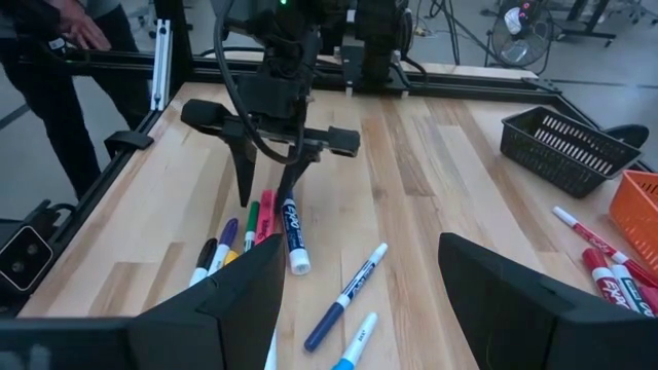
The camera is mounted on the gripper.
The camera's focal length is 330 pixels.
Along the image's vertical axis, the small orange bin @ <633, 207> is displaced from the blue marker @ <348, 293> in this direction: up.
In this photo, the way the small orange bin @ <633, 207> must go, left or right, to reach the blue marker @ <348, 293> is left.
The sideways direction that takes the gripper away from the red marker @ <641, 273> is left.
